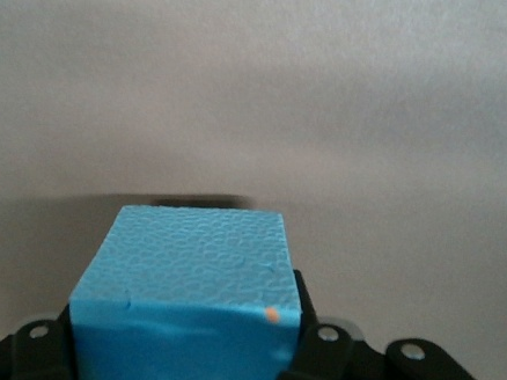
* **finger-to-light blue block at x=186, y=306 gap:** 6.0 cm
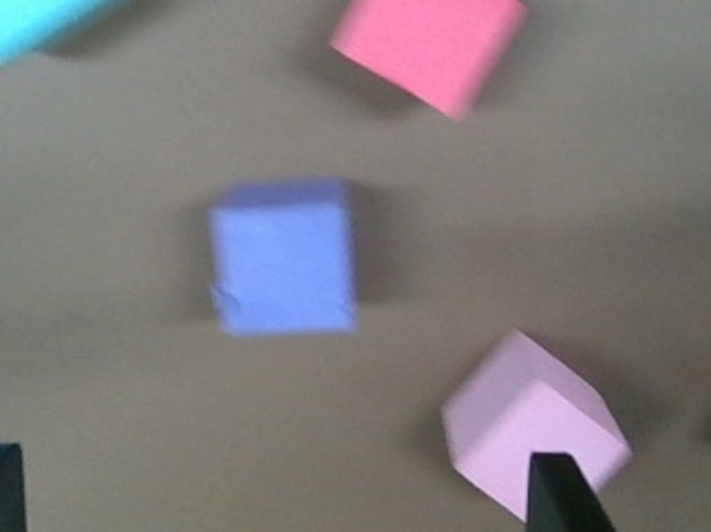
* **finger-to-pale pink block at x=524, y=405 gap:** 27.1 cm
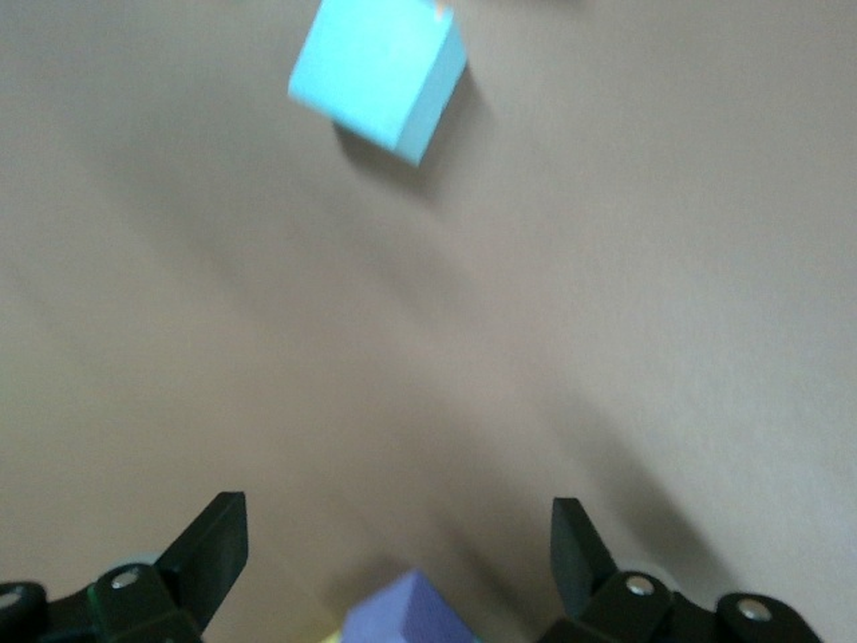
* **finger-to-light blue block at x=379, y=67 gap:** 19.2 cm
